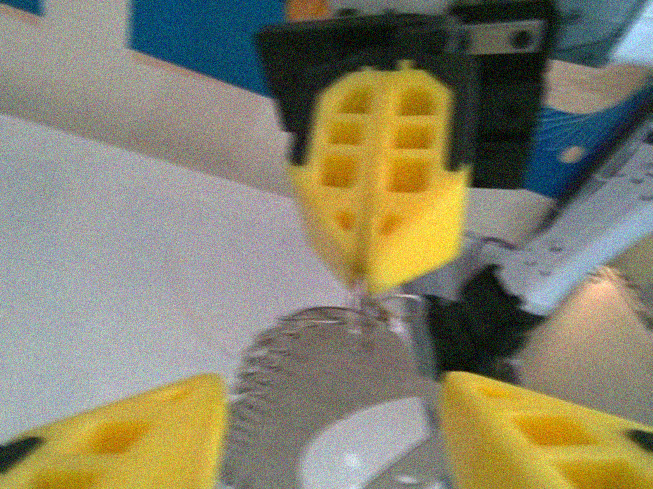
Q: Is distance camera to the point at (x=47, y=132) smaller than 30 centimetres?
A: No.
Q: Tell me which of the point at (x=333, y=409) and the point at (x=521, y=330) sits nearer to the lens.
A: The point at (x=333, y=409).
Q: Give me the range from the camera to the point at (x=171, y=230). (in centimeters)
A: About 53.2 centimetres from the camera.
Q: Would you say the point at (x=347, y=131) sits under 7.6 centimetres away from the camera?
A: No.
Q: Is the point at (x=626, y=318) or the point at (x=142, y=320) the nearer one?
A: Should be the point at (x=142, y=320).
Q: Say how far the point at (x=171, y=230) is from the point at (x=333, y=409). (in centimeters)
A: About 44.3 centimetres apart.
